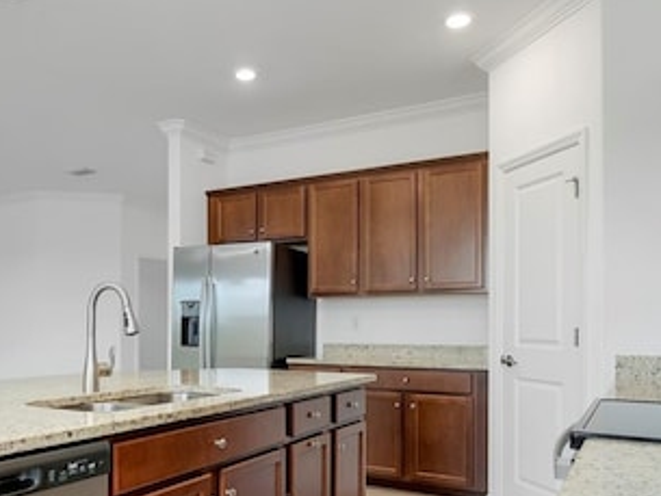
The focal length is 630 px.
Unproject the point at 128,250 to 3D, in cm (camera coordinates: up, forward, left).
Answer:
(-4, 745, 243)

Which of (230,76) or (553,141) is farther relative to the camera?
(230,76)

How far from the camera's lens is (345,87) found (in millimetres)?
4460

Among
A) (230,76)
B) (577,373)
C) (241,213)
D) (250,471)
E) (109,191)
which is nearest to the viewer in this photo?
(250,471)

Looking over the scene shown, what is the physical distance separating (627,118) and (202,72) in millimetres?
2425

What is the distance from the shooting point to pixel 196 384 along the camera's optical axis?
8.12ft

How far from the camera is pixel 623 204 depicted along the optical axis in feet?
10.0

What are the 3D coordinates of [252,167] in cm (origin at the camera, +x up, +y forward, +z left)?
(66, 548, 68)

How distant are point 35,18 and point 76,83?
883mm

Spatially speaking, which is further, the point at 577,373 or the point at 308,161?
the point at 308,161

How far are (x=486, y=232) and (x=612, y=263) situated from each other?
128 cm

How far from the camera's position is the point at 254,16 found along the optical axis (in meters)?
3.46

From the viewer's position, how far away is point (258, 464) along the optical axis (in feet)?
6.86

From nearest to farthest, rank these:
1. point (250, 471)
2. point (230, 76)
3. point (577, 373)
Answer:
point (250, 471) → point (577, 373) → point (230, 76)

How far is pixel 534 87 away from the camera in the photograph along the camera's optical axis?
3.71m

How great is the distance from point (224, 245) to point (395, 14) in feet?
6.88

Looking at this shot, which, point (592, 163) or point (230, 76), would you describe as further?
point (230, 76)

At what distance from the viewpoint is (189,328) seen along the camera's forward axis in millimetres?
4839

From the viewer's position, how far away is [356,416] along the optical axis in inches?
114

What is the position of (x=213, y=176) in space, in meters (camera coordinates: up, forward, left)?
(0.58, 5.39, 1.00)

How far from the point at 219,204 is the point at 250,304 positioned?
980 mm

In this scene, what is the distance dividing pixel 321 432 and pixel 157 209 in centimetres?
594

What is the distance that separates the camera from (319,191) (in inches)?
191
